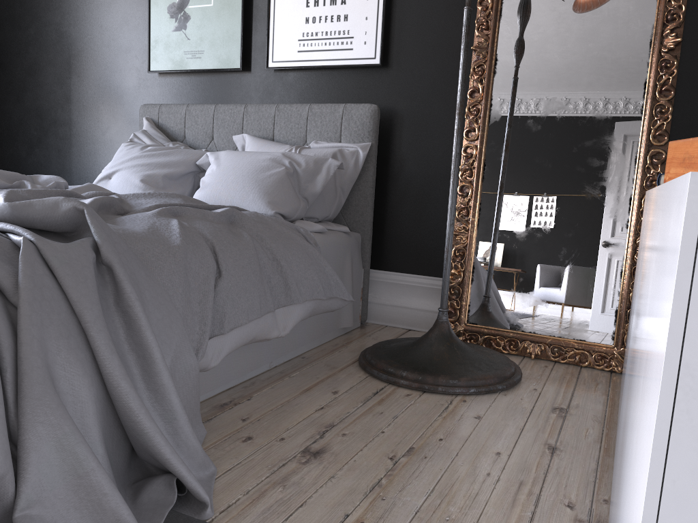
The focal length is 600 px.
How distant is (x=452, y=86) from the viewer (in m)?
3.36

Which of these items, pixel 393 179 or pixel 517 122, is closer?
pixel 517 122

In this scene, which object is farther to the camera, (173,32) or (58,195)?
(173,32)

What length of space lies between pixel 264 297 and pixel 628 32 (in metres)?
2.17

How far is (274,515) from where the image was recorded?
1558 mm

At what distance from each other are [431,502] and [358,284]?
1.91m

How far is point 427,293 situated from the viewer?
140 inches

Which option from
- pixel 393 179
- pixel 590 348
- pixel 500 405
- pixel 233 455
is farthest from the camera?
pixel 393 179

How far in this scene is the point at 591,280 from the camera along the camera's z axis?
9.87 ft

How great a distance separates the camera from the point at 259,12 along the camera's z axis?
3.83m

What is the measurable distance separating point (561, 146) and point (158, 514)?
2518 mm

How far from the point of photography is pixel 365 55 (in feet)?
11.5

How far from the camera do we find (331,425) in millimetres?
2144

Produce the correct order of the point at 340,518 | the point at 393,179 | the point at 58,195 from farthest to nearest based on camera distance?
the point at 393,179, the point at 58,195, the point at 340,518

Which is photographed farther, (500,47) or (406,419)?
(500,47)

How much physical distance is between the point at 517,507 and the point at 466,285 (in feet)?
5.59

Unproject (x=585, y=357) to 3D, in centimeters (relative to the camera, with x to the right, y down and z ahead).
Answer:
(118, 42, 301)

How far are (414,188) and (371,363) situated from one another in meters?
1.23

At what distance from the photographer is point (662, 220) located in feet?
2.32

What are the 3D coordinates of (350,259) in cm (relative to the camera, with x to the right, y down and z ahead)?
(1, -8, 333)

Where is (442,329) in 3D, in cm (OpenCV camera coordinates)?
(44, 26, 282)

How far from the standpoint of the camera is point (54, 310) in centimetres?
146

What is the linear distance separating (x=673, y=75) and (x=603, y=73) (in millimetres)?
308
